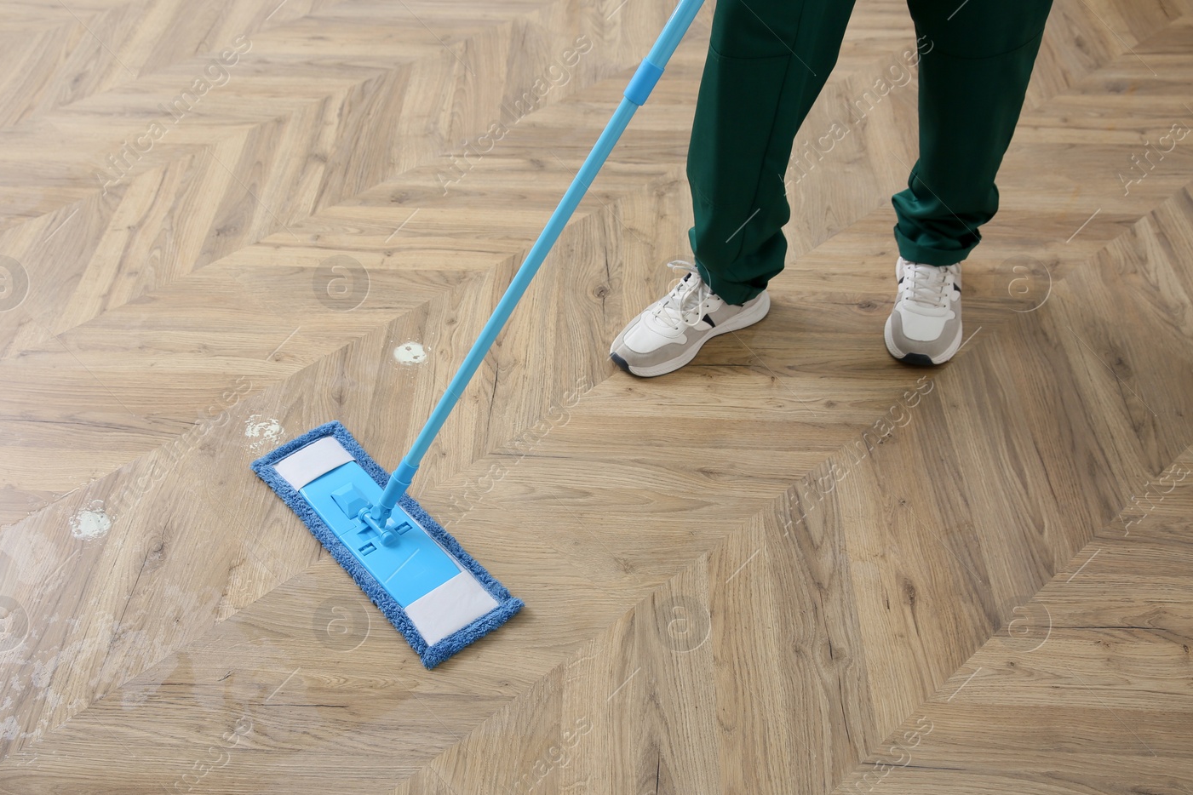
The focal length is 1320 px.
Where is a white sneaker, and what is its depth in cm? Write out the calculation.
Location: (681, 326)
Edges: (611, 358), (765, 290)
Size in the image = √((765 - 611)² + (358 - 290)²) = 168 px
Actual size ≈ 25.7 cm
Distance from the camera = focal length · actual size / size in the image = 1320 · 25.7 / 168 = 201.9 cm
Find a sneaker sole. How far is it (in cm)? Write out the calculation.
Location: (695, 350)
Edges: (631, 374), (771, 306)
Size in the image = √((771 - 631)² + (374 - 306)²) = 156 px
Actual size ≈ 24.3 cm
Distance from the camera = focal length · actual size / size in the image = 1320 · 24.3 / 156 = 205.6 cm
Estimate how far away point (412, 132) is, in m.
2.395
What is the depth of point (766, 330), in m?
2.091
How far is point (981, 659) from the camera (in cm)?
173.9
